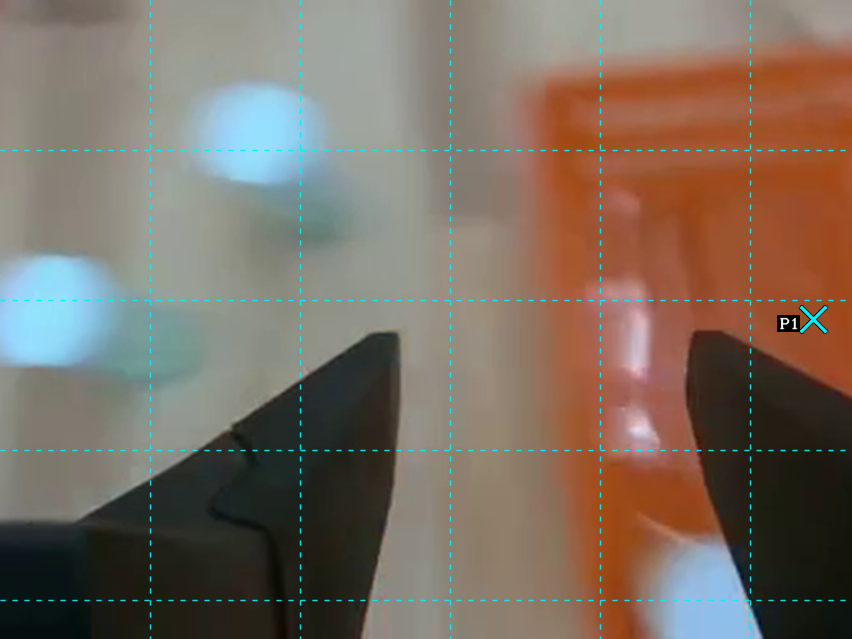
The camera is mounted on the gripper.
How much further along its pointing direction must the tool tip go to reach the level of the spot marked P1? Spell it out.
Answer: eleven centimetres
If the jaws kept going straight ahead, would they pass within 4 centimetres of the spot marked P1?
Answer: no
